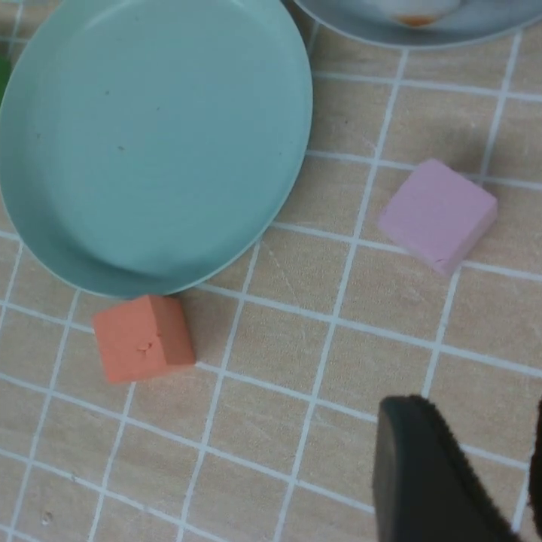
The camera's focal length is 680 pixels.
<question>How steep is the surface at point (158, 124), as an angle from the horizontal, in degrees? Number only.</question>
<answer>1</answer>
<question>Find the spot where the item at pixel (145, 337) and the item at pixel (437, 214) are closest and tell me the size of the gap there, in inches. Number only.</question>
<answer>4.3</answer>
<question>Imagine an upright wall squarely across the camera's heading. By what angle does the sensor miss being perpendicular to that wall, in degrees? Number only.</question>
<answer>19</answer>
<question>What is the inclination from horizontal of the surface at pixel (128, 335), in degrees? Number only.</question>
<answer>3</answer>
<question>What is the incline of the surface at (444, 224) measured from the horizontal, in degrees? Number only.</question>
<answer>2</answer>
